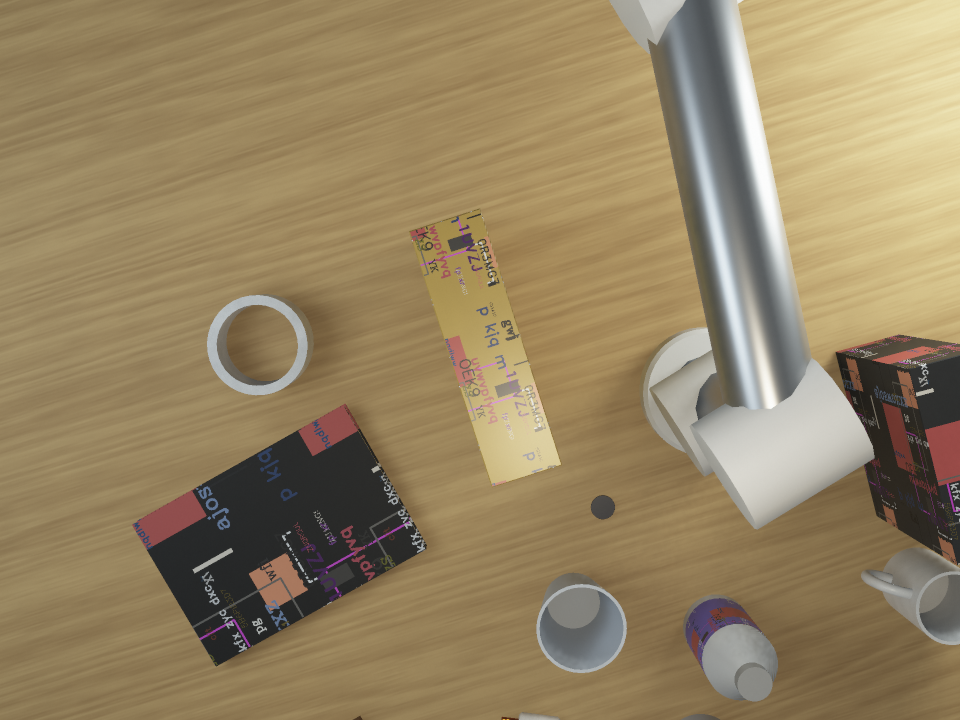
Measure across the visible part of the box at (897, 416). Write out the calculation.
Real size ≈ 18.0 cm
Edges: (897, 335), (897, 528)
Size in pixels = 528 − 335 = 193 px
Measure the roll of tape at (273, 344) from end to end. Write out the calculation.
Real size ≈ 9.9 cm
Edges: (207, 344), (313, 344)
Size in pixels = 313 − 207 = 106 px
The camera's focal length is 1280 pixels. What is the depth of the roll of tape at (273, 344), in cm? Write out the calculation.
Distance from the camera = focal length × real size / size in pixels = 1280 × 9.9 / 106 = 119.5 cm
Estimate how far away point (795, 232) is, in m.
1.238
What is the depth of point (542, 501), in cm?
125.5
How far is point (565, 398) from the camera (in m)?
1.248
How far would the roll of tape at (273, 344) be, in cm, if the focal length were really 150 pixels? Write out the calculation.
Distance from the camera = focal length × real size / size in pixels = 150 × 9.9 / 106 = 14.0 cm
